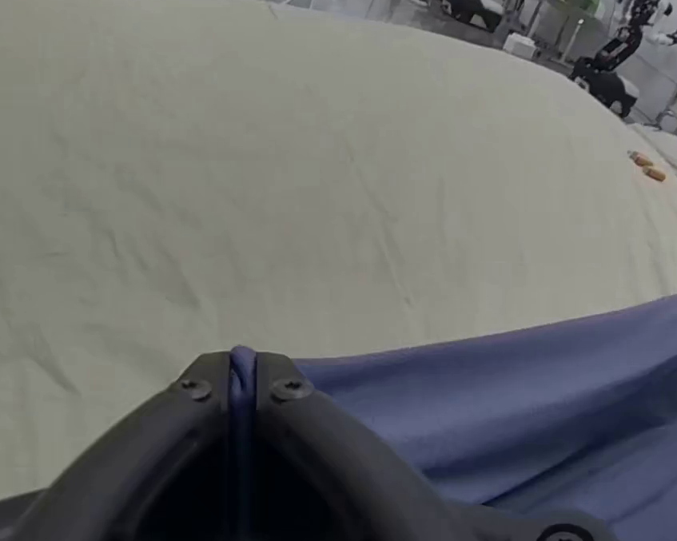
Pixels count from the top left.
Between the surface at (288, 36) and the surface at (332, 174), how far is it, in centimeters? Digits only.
40.9
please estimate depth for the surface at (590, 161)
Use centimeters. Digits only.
74.9
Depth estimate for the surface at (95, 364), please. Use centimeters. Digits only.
23.2
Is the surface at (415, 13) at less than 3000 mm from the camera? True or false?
false
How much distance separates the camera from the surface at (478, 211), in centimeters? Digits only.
49.1
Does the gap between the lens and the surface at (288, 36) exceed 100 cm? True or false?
false
